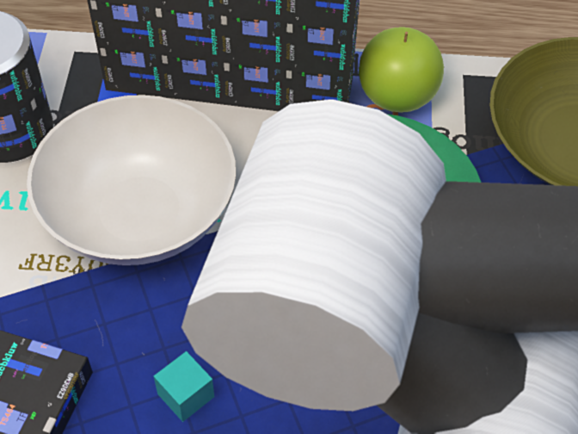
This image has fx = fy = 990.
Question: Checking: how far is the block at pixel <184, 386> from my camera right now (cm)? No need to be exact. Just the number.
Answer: 69

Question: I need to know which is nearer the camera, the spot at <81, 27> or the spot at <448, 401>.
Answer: spot at <448, 401>

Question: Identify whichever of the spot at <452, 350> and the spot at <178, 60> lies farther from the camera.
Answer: spot at <178, 60>

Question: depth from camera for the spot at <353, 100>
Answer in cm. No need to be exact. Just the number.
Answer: 89

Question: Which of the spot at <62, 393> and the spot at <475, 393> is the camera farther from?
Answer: spot at <62, 393>

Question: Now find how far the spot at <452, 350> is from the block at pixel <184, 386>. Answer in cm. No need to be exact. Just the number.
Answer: 29

